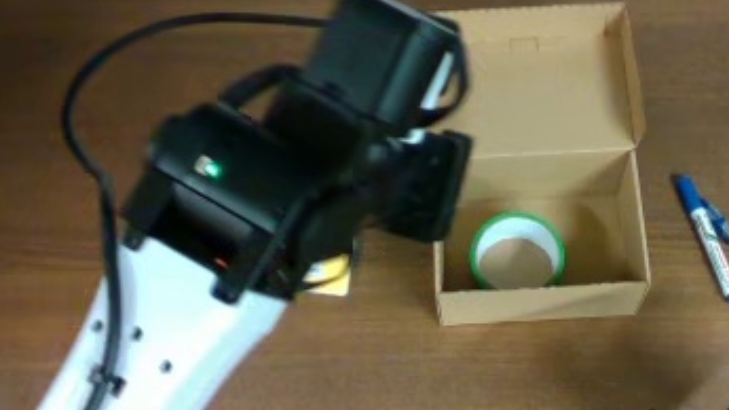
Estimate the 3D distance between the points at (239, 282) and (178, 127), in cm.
7.2
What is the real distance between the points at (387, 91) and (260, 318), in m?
0.123
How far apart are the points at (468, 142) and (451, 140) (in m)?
0.028
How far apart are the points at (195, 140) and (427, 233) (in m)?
0.197
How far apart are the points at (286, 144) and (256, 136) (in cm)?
1.3
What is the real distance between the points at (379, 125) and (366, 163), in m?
0.021
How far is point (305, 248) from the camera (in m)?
0.404
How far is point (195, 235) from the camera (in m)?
0.392
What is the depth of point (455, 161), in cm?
56.6
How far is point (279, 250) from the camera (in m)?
0.401
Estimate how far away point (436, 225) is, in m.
0.572
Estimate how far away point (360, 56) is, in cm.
44.1
